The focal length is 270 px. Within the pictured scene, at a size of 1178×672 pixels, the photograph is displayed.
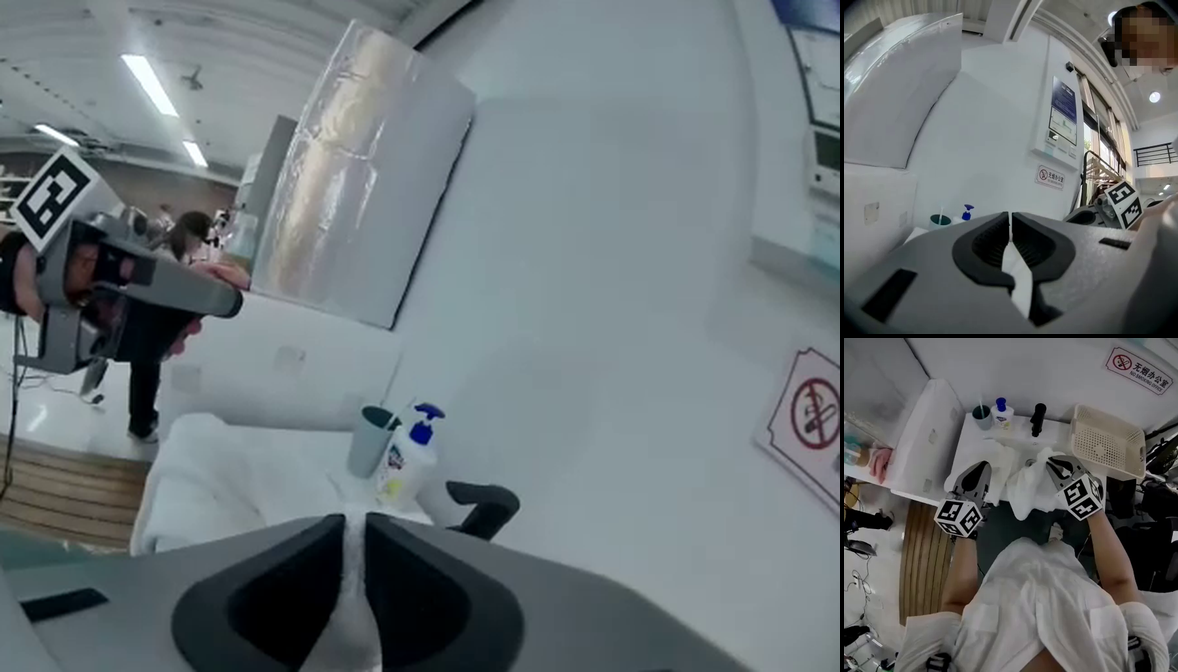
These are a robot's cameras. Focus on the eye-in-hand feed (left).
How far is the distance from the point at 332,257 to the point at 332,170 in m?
0.186

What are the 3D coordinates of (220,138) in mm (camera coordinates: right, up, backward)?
(-2613, 2956, -2855)

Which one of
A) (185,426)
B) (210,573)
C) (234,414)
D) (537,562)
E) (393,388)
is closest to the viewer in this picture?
(210,573)

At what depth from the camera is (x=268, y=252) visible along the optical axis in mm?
499

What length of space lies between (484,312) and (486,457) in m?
0.254

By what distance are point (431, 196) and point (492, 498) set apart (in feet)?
2.153

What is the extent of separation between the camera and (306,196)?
0.509 meters

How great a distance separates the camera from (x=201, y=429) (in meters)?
0.338

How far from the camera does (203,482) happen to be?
0.851ft

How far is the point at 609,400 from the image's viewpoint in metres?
0.320

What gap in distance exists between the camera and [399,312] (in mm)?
706

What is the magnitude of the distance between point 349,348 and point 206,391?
1.040 feet

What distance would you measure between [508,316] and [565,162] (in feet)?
0.976

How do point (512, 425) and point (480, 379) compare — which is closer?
point (512, 425)

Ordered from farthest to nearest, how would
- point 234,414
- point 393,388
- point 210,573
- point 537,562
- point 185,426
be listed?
point 393,388 → point 234,414 → point 185,426 → point 537,562 → point 210,573

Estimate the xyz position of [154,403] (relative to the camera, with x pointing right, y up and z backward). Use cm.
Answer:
(-158.9, -36.1, -113.1)

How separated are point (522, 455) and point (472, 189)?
0.557m

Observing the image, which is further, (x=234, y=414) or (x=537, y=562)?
(x=234, y=414)

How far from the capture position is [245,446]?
0.366 metres

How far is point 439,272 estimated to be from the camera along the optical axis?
634 millimetres

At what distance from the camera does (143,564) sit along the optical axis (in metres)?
0.031

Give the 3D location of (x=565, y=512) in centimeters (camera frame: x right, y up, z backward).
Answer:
(20.3, -22.0, -30.6)

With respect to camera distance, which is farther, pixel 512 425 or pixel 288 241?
pixel 288 241
